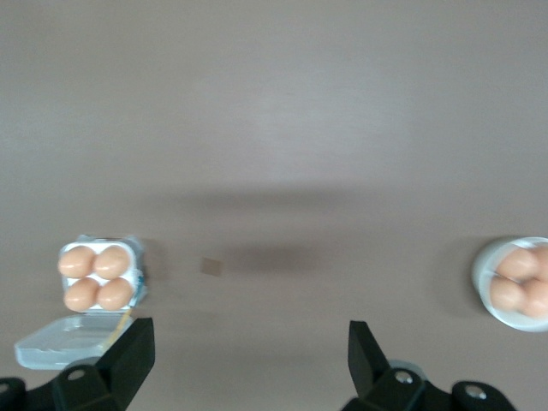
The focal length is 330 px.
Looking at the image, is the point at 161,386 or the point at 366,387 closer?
the point at 366,387

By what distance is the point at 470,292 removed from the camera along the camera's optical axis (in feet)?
1.50

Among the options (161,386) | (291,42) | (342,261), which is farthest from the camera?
(161,386)

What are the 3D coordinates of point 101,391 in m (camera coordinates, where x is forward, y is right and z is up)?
(0.101, -0.054, -0.057)

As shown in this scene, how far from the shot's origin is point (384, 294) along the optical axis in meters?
0.47

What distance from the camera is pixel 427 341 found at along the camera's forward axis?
47.4cm

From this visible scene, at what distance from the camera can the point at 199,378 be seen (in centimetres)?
50.4

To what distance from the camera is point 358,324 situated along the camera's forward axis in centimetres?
13.9

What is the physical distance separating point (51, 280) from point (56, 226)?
0.09 meters

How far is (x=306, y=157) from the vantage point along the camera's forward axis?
1.456 feet

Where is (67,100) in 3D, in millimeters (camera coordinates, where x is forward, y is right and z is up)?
(451, -287, 146)

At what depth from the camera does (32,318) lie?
0.51 meters

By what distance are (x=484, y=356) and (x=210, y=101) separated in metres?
0.53

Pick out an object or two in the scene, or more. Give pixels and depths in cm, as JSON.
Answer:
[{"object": "bowl", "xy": [515, 282], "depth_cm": 41.6}]

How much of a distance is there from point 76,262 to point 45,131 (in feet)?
0.63

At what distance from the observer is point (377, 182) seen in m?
0.44

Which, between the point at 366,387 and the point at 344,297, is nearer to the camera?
the point at 366,387

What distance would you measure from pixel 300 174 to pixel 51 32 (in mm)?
382
